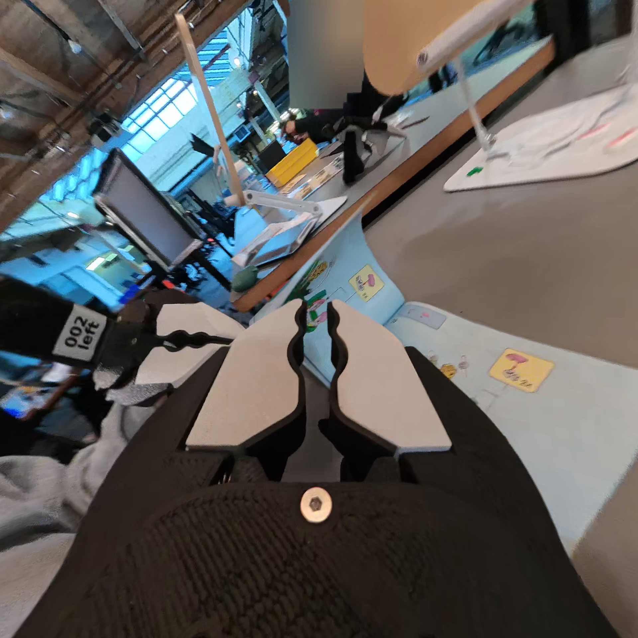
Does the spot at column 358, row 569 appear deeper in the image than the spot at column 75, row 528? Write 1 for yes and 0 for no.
0
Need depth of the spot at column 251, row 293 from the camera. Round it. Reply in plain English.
I'd say 52 centimeters.
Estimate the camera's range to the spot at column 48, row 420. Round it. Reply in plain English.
It's roughly 247 centimeters from the lens.
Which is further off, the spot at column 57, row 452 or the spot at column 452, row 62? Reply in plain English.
The spot at column 57, row 452 is deeper.
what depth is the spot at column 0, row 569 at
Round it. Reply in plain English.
Estimated at 17 centimeters.
